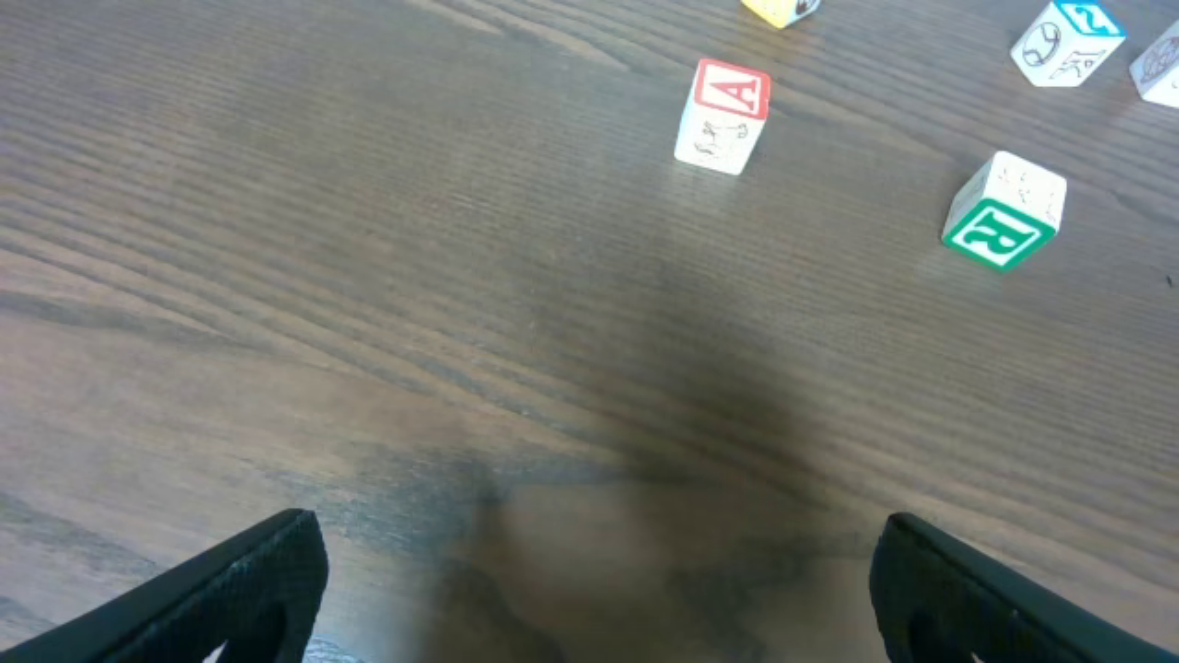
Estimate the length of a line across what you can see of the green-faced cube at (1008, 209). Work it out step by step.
True size ≈ 4.2 cm
Edges: (983, 263), (1030, 163)
Apparent size = √((1030 - 983)² + (263 - 163)²) = 110 px
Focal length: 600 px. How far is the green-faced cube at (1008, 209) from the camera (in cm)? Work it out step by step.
Distance from the camera = focal length × true size / apparent size = 600 × 4.2 / 110 = 22.9 cm
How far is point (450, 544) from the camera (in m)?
0.171
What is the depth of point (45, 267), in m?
0.195
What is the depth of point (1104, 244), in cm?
26.6
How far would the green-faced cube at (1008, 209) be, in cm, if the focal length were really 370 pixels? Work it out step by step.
Distance from the camera = focal length × true size / apparent size = 370 × 4.2 / 110 = 14.1 cm
